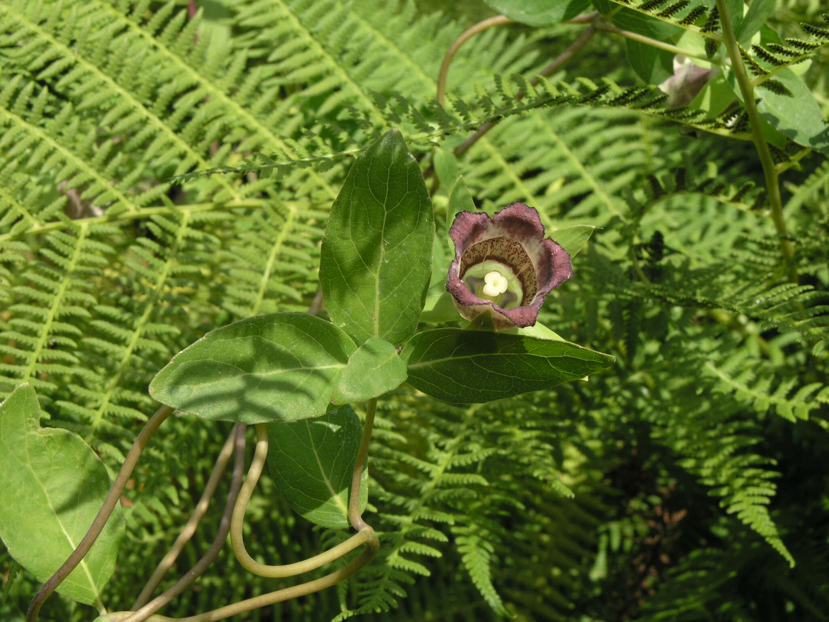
what depth is the shaded leaf at pixel (493, 363) at
In millimetres, please.
Answer:
203 millimeters.
What is the distance between the shaded leaf at pixel (493, 363) and the green oval leaf at pixel (379, 246), measured point to point (millimetres)?
Answer:
40 millimeters.
Estimate the real-world distance between the point at (417, 343) and the point at (395, 233). In millimetres, please.
Answer:
27 millimeters.
How far from the point at (397, 223) is the point at (291, 331) (millimetres)?
Answer:
37 millimeters.
Is the camera more than 300 millimeters away from the green oval leaf at pixel (379, 246)?
Answer:
Nope.
